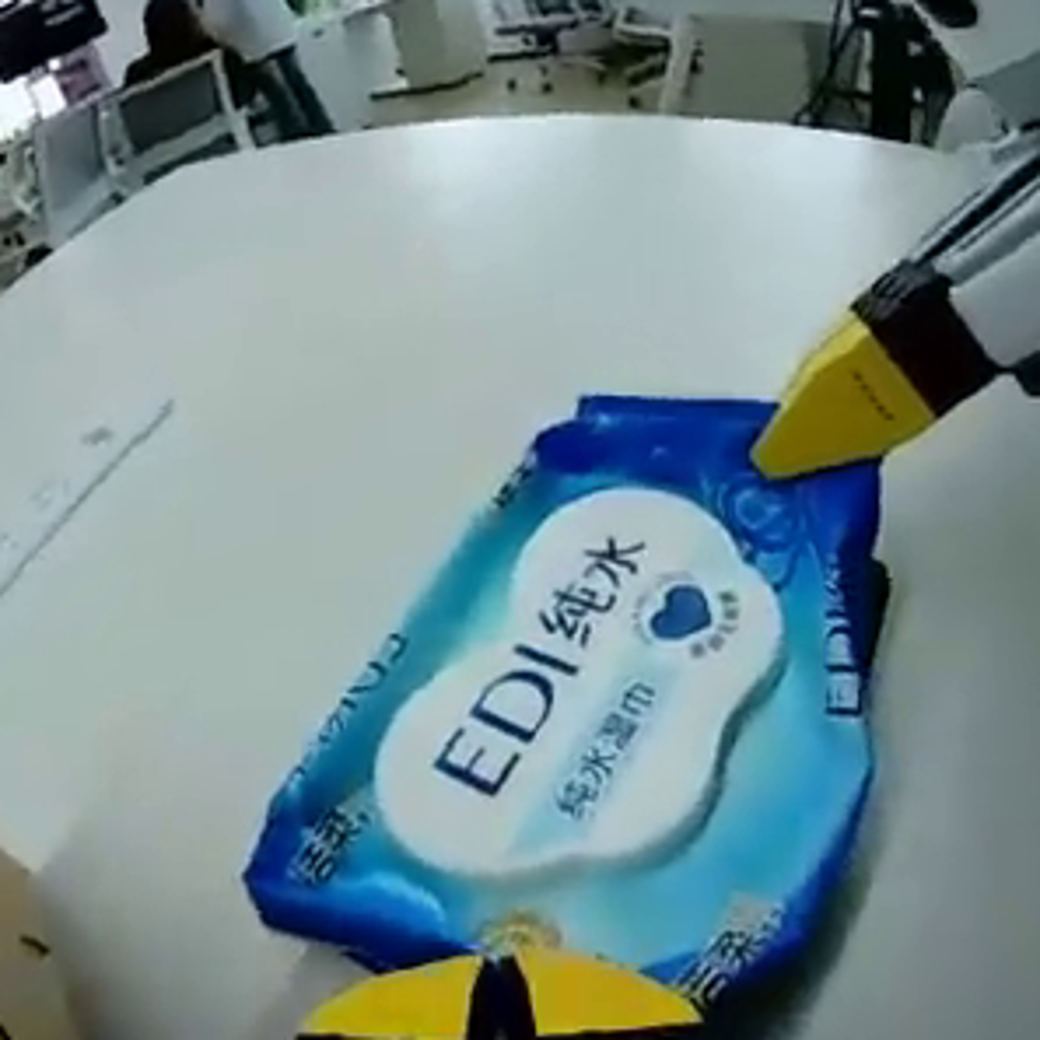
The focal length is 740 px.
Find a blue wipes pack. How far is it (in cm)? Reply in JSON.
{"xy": [600, 754], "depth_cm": 15.5}
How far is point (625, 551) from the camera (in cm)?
18.5
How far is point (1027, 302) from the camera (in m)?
0.107
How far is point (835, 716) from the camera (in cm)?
15.2
